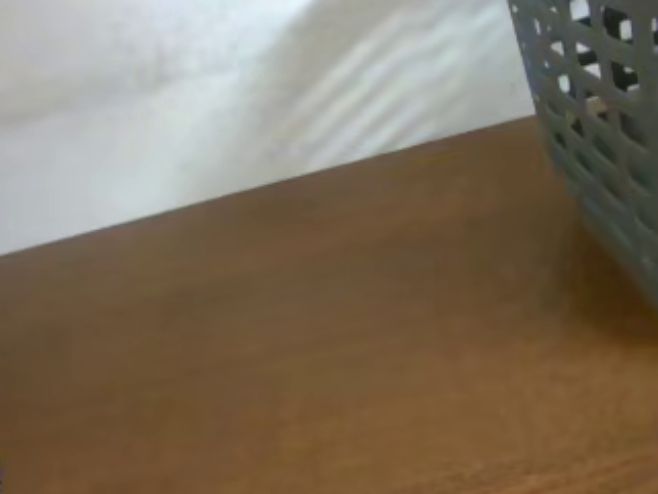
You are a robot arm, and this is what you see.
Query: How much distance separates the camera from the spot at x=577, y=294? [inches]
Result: 14.9 inches
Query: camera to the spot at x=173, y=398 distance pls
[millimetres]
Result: 406 millimetres
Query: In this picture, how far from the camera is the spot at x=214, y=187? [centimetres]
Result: 64.1 centimetres
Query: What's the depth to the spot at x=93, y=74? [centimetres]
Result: 58.9 centimetres
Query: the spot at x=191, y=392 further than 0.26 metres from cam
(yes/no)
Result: Yes
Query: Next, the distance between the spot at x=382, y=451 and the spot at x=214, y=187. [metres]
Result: 0.380 metres
